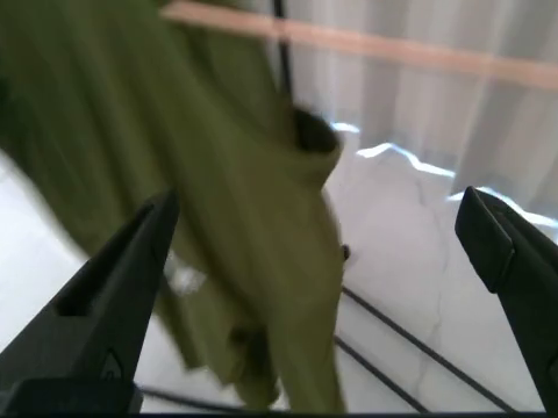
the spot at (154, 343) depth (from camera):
115 centimeters
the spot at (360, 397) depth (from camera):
99 centimeters
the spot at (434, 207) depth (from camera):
132 centimeters
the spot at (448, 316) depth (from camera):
107 centimeters
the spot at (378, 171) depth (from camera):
147 centimeters
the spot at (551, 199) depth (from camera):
116 centimeters
